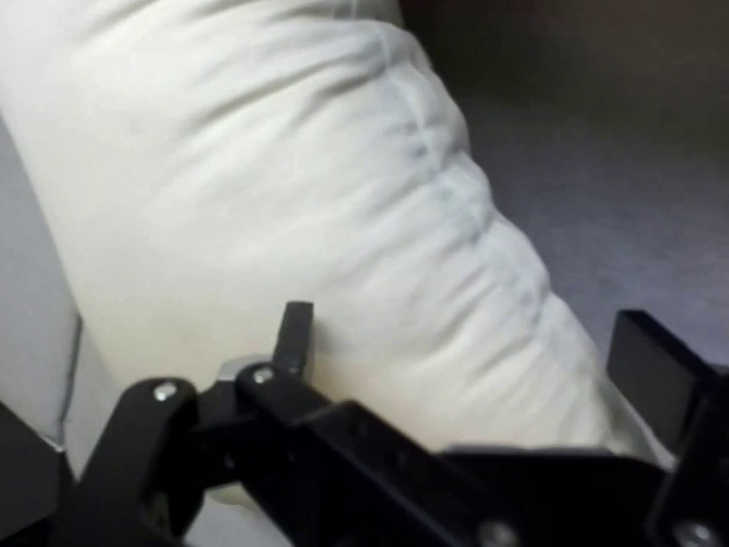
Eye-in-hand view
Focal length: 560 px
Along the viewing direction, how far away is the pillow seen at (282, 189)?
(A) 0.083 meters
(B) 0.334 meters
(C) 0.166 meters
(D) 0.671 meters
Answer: C
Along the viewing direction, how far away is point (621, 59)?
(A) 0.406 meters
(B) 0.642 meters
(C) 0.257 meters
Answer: C
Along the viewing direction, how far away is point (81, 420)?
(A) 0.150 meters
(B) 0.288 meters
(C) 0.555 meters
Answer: C
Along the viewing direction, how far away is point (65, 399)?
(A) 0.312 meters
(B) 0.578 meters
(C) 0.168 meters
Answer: B
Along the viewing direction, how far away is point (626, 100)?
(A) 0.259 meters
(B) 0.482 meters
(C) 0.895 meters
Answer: A
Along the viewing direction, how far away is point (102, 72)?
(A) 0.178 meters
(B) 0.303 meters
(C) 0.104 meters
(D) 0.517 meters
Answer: A
